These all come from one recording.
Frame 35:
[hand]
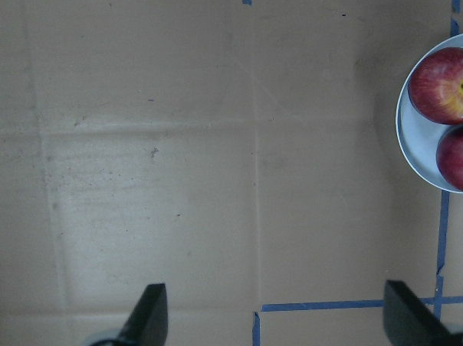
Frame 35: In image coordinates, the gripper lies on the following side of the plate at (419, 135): left.
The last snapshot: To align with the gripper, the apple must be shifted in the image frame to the left.
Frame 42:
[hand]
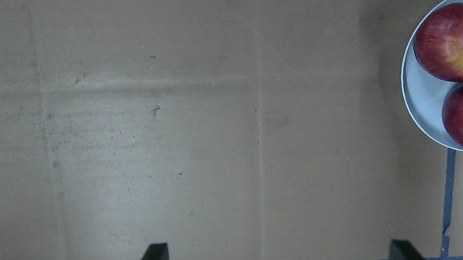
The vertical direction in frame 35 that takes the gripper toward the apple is up.
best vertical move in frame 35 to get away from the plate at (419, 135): down
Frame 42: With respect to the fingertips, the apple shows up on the right side of the frame.
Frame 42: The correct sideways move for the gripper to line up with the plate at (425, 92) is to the right.
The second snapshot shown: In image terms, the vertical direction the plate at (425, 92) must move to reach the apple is up.
